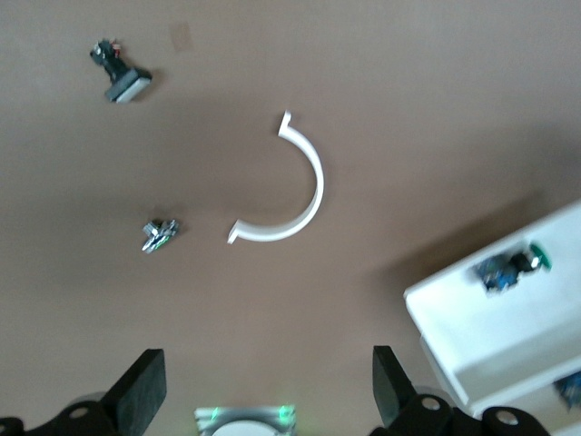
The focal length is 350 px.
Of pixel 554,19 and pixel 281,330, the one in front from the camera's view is pixel 554,19.
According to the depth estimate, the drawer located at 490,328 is 52.8 cm from the camera.
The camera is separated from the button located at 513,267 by 45.7 cm.
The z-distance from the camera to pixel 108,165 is 47.1 cm.
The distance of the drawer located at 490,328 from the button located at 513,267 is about 12.4 cm.
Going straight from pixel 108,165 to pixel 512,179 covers 55.4 cm.
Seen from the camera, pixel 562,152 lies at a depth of 46.9 cm.
